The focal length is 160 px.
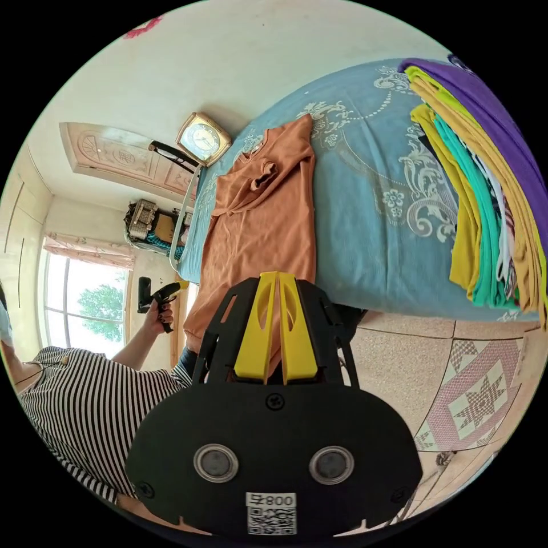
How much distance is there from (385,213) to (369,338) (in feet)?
2.592

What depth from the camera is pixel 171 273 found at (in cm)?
317.2

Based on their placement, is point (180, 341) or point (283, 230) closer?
point (283, 230)

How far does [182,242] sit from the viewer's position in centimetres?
256.6

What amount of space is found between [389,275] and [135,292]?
12.969 ft

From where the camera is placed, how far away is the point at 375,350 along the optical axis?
761 mm

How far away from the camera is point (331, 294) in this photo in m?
0.338

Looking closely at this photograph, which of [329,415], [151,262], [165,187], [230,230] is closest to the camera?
[329,415]

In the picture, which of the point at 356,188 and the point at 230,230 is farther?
the point at 230,230

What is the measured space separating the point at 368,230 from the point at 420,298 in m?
0.161

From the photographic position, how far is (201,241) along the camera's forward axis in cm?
92.3

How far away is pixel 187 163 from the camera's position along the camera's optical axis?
1.292 meters

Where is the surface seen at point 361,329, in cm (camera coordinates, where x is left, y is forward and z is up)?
(-50.3, 84.2, -30.3)

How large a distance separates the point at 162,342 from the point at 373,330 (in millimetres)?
3903

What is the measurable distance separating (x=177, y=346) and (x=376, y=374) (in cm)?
382.8

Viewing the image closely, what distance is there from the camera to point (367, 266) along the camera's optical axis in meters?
0.269

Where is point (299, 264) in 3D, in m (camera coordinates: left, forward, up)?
(-0.053, 0.365, 0.033)

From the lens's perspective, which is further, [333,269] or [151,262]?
[151,262]

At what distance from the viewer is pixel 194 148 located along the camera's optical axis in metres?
1.023

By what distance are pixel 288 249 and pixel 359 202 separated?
20.5 cm

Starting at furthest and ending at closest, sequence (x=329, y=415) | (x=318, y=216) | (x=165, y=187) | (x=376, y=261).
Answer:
(x=165, y=187) → (x=318, y=216) → (x=376, y=261) → (x=329, y=415)

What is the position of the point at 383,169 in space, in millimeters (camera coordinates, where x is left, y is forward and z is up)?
(-240, 260, 243)

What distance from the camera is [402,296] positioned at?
23.0cm
